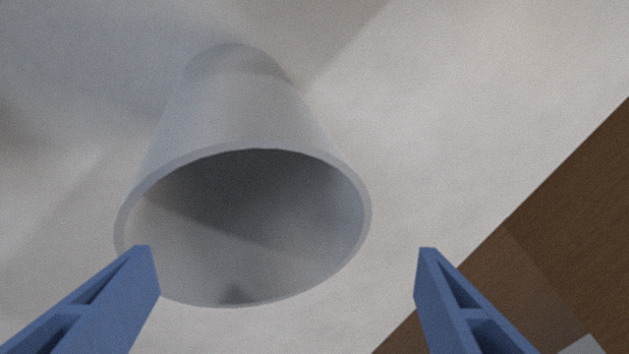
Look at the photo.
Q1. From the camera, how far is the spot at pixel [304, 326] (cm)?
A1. 40.4 centimeters

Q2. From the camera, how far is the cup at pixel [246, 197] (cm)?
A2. 19.0 centimeters

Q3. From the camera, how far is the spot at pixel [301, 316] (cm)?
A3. 38.6 centimeters

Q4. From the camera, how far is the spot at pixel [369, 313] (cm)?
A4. 41.7 centimeters

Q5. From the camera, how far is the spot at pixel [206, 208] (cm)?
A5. 17.6 centimeters

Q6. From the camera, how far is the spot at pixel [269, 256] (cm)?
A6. 16.8 centimeters

